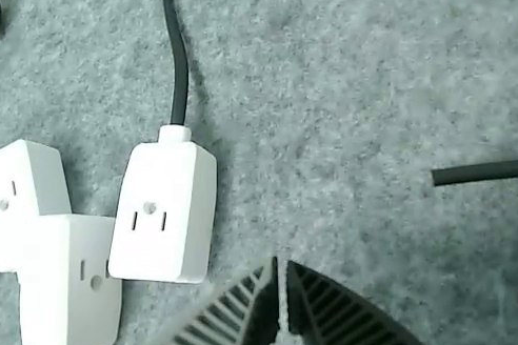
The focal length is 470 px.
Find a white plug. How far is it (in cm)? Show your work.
Position in the image: (168, 189)
Edge pixels: (156, 280), (177, 125)
Size in pixels = sqrt((177 - 156)^2 + (280 - 125)^2) = 156 px
True size: about 5.6 cm
Depth = focal length * true size / size in pixels = 470 * 5.6 / 156 = 16.9 cm
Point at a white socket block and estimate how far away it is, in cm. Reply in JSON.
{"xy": [27, 184], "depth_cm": 19.0}
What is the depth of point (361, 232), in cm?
16.0
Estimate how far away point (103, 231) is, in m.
0.177
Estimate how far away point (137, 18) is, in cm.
22.0
